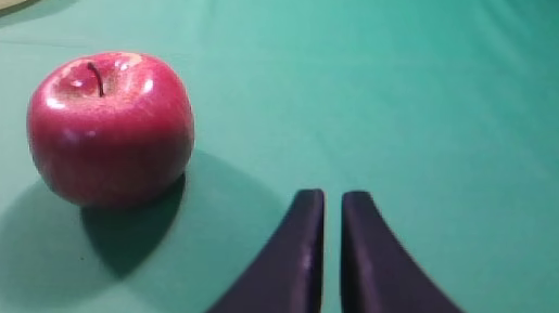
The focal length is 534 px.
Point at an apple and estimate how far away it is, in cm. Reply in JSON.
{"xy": [111, 127], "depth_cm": 24.1}
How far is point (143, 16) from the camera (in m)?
0.431
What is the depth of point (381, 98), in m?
0.363
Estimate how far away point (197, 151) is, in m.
0.318
